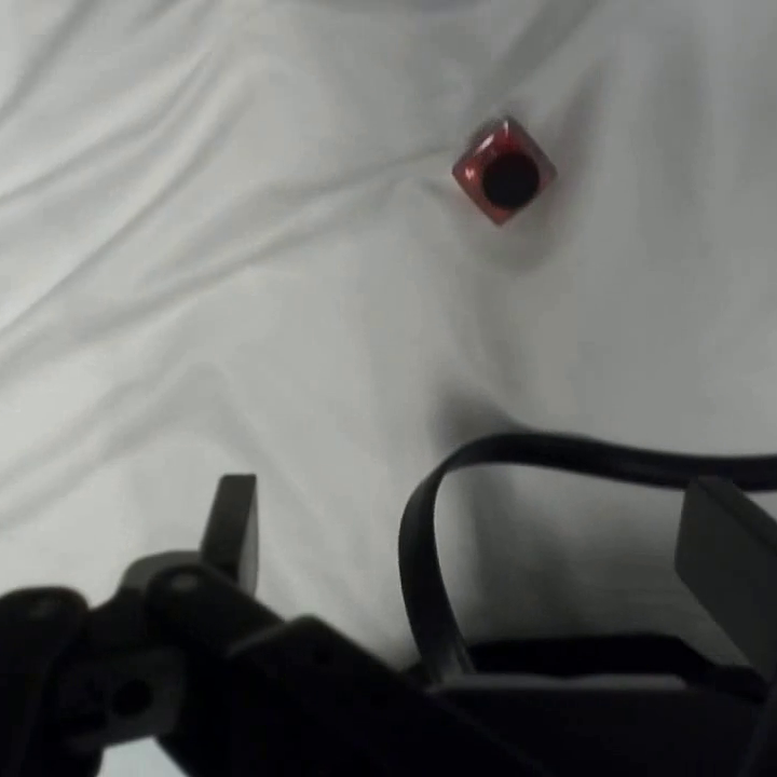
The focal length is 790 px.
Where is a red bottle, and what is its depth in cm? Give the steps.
Pixel: (503, 171)
Opposite edges: (469, 197), (533, 143)
Apparent size = √((533 - 469)² + (197 - 143)²) = 84 px
Physical size ≈ 2.7 cm
Distance = focal length · physical size / apparent size = 790 · 2.7 / 84 = 25.4 cm
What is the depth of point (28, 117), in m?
0.34
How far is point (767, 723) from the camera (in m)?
0.08
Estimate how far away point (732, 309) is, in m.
0.31
